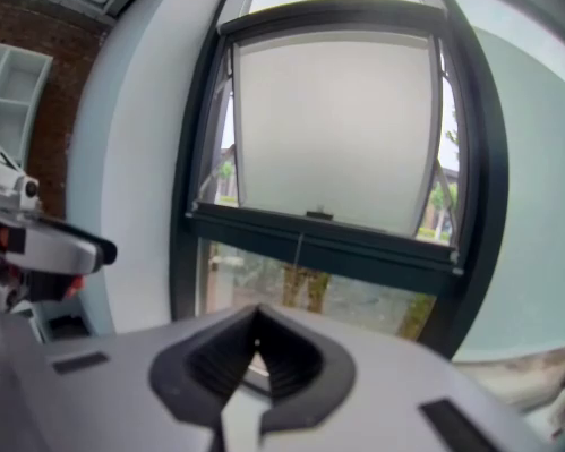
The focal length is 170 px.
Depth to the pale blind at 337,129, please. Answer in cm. Roughly 59.6 cm from the viewpoint.
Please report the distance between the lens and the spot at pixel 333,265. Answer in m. About 0.429 m.
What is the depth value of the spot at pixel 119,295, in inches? Roughly 14.7 in.
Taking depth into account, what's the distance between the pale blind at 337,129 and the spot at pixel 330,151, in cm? Somewhere around 8.8 cm.
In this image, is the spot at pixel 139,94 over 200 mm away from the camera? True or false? true
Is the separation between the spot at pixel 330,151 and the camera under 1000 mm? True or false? true
